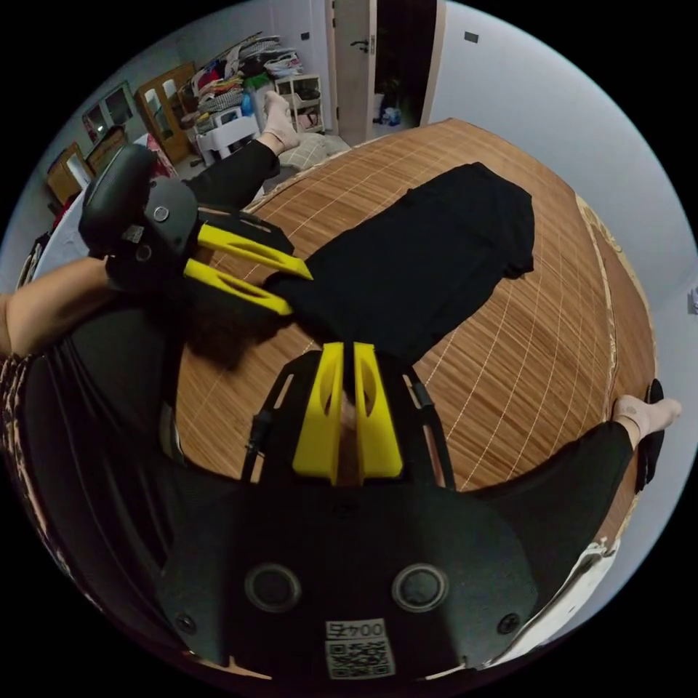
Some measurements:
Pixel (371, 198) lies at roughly 28 centimeters from the camera.
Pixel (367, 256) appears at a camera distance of 24 centimeters.
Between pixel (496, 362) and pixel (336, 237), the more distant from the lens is pixel (336, 237).
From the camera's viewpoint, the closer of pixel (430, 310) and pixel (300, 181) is pixel (430, 310).
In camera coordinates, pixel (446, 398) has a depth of 21 centimeters.
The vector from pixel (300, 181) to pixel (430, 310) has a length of 34 centimeters.
